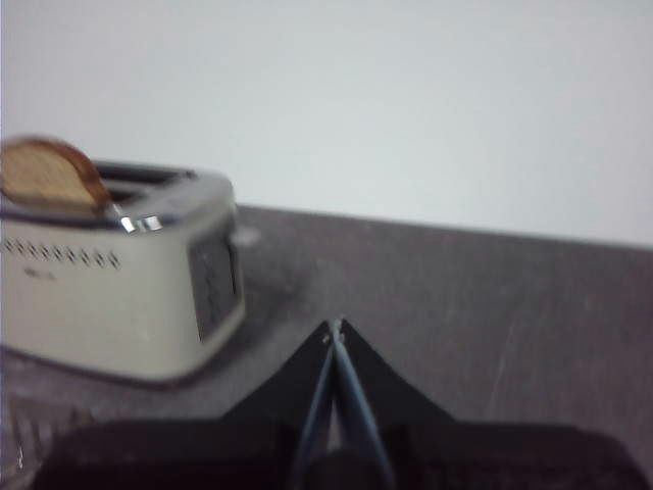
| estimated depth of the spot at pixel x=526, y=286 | 613 mm. |
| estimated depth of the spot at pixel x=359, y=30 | 708 mm. |
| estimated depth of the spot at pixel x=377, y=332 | 524 mm. |
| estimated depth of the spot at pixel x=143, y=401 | 427 mm. |
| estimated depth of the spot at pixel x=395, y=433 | 66 mm. |
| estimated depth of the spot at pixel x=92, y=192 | 392 mm. |
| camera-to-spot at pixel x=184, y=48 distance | 791 mm. |
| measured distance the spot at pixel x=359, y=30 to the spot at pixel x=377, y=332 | 467 mm. |
